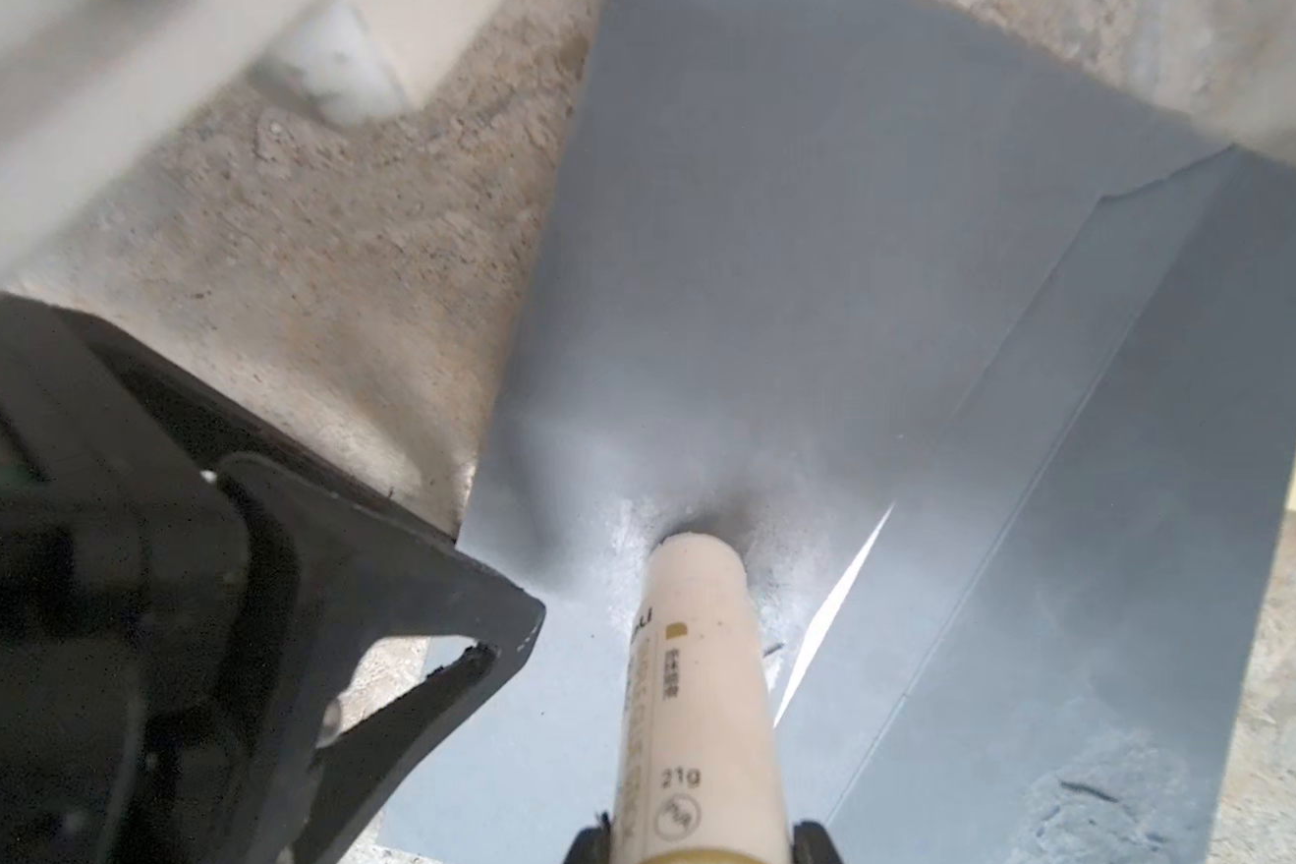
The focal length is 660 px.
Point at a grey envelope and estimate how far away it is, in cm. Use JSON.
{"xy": [795, 261], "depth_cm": 12.7}
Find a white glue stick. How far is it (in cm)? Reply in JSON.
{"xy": [695, 669], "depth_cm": 10.4}
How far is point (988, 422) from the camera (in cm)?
13.3
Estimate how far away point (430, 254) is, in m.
0.134
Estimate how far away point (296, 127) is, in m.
0.128
